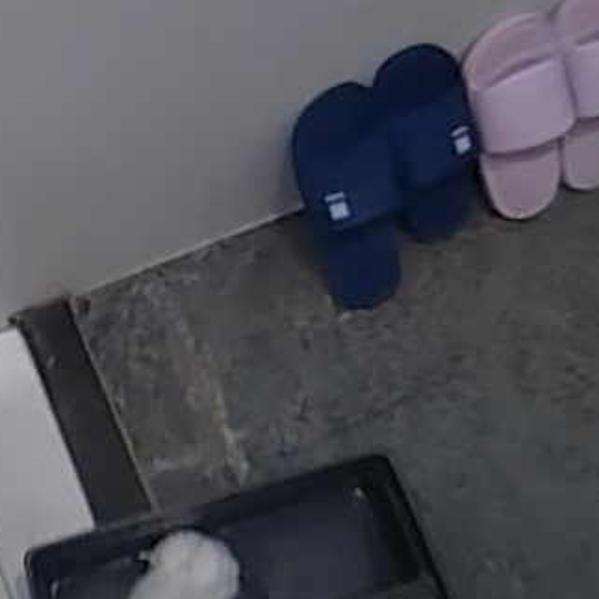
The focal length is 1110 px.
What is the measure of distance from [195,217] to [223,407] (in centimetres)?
21.1

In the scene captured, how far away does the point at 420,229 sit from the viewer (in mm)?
1236

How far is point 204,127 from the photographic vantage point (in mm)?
1132

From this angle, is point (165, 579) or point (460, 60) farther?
point (460, 60)

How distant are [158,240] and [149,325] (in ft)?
0.317

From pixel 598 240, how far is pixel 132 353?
551 millimetres

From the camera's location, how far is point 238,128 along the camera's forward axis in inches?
45.22

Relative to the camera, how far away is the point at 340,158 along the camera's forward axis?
112.5 cm

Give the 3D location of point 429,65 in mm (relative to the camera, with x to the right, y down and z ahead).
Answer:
(129, -234, 1158)

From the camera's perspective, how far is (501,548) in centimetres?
116.5

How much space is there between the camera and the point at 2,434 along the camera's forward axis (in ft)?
3.861

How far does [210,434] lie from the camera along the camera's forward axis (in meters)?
1.190

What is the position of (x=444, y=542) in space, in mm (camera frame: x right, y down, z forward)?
(150, 253, 1163)

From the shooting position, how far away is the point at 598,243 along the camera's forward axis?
132.2 cm

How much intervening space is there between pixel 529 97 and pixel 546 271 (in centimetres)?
20.6

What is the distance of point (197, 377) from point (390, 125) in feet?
1.112

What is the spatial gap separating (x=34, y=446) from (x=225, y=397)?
0.214m

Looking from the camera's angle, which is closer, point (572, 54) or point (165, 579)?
point (165, 579)

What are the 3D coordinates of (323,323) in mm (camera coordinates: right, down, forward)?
(26, 28, 1264)

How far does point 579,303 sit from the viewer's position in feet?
4.232

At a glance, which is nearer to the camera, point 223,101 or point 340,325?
point 223,101
